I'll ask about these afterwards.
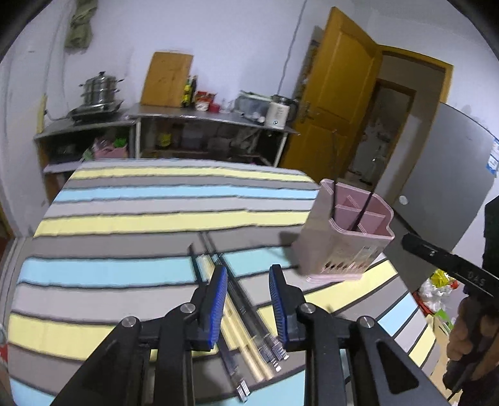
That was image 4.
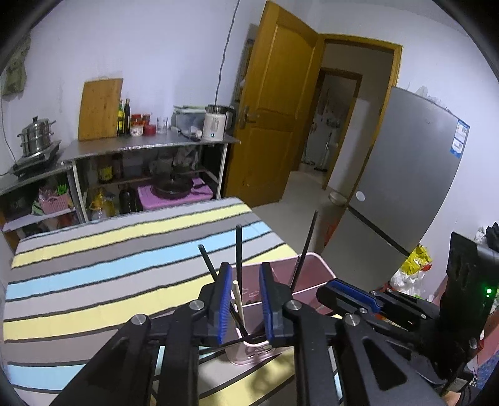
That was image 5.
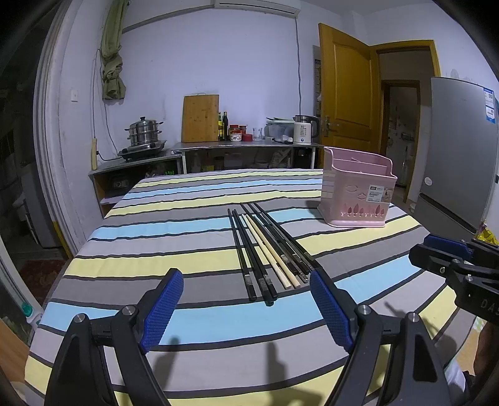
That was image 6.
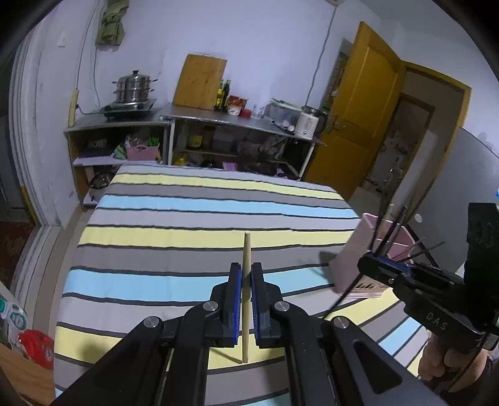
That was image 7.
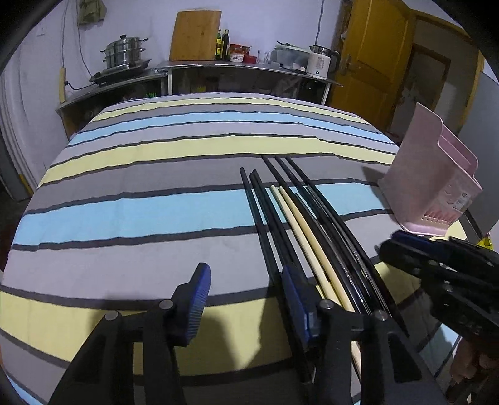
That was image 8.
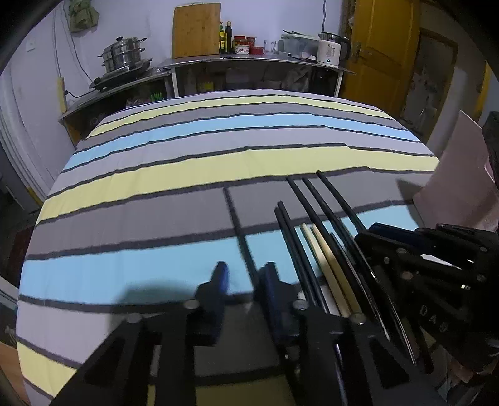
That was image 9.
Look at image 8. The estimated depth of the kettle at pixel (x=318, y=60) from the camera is 82.9cm.
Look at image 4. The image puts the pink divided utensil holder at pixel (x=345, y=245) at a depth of 26.0cm.
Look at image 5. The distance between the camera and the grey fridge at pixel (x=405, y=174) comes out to 69.1cm.
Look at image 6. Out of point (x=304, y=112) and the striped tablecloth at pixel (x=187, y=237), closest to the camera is the striped tablecloth at pixel (x=187, y=237).
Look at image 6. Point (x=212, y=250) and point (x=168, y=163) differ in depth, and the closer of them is point (x=212, y=250).
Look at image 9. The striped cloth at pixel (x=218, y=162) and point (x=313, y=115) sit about 20.8cm from each other.
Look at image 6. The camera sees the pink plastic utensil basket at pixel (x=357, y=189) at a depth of 30.5cm.
